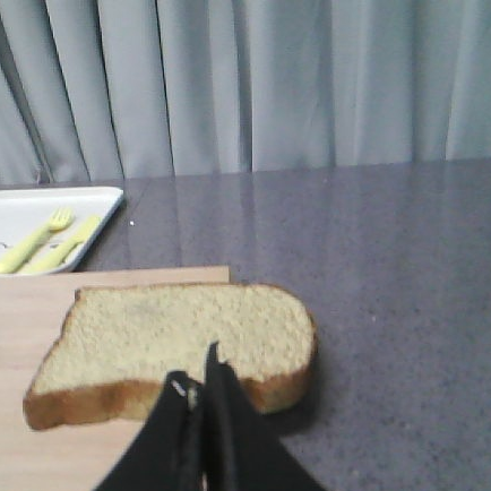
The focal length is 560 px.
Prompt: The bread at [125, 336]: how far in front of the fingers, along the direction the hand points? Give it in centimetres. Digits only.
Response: 17.1

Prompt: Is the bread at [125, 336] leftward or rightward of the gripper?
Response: left

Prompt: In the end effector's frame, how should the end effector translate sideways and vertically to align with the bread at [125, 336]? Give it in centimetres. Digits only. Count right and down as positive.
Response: -4.0, 7.6

